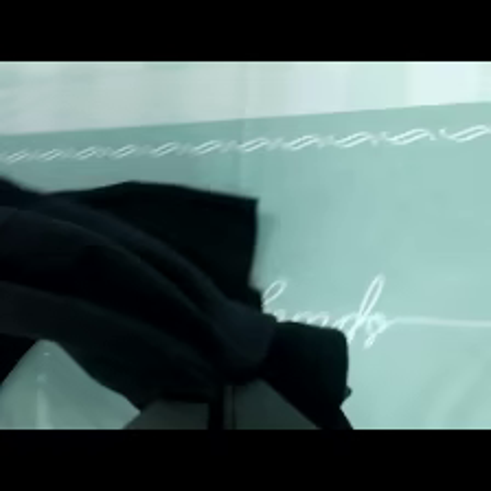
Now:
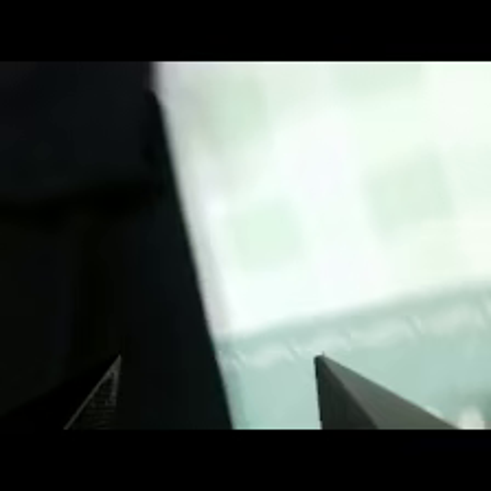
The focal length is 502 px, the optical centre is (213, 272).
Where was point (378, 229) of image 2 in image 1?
out of view
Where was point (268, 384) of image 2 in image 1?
[430, 176]
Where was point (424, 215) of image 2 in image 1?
out of view
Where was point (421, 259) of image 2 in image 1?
out of view
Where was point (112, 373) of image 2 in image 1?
on the gripper
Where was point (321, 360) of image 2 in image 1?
on the gripper
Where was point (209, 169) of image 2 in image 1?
out of view
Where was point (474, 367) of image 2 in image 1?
out of view
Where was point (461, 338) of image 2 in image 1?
out of view
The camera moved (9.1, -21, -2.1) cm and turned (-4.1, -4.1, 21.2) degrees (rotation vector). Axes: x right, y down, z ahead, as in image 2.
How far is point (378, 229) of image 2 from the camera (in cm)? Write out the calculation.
Same point in image 1: out of view, so can't triangulate
Depth by eye ≈ 28.6 cm
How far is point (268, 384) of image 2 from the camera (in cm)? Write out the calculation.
Same point in image 1: (430, 176)
Lens distortion: small
Without the rotation = (430, 176) rotated by (4.1, 4.1, -21.2) degrees = (419, 52)
Parallax in y = 52 - 384 = -332 px
Pixels from centre = 52 - 272 = -220 px
Depth = (focal length × move down - pixels from centre × move ahead) / parallax = (502 × (-21) - (-220) × (-2.1)) / (-332) = (-10542 - 462) / (-332) = -11004 / (-332) = 33.1 cm
